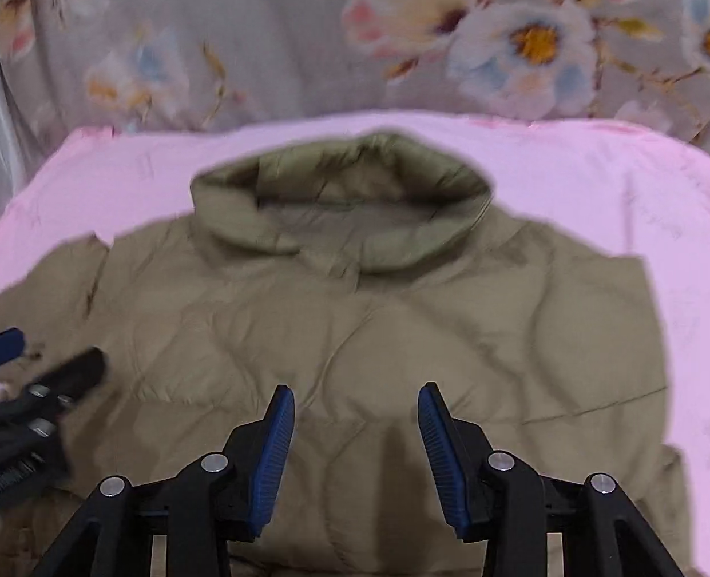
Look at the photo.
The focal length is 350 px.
- the grey floral cloth at [296, 27] observed depth: 39 centimetres
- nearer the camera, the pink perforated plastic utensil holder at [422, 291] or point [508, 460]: not in view
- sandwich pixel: not visible
- foreground pick, point [243, 436] vs point [498, 151]: point [243, 436]
- closer one (point [121, 172], point [319, 397]): point [319, 397]
- tan quilted jacket (x, y): [381, 324]
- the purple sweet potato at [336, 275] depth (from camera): purple sweet potato not visible
